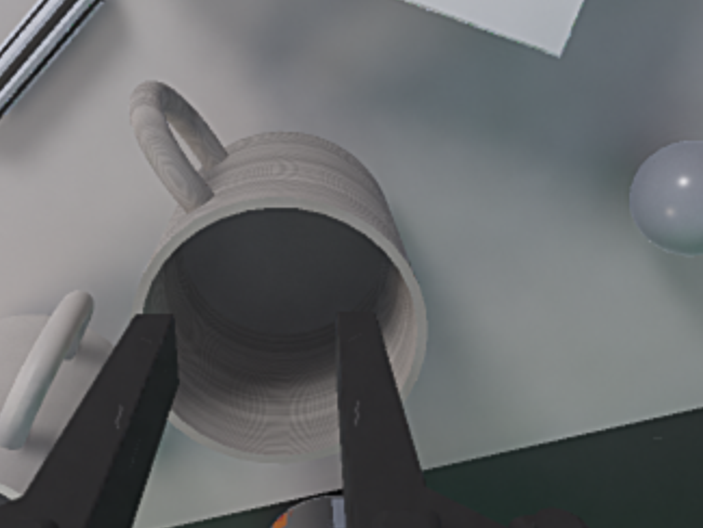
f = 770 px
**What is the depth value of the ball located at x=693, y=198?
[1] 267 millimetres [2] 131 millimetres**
1

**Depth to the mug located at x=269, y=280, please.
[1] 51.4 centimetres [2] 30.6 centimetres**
2

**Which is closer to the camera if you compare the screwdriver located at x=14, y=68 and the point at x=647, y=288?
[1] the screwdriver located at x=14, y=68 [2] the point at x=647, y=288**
1

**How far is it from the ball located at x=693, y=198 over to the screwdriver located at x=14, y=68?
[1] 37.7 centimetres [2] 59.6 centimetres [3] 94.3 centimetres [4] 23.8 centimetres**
4

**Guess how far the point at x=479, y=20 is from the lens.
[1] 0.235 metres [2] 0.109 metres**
1

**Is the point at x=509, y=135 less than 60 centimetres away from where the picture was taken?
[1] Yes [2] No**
1

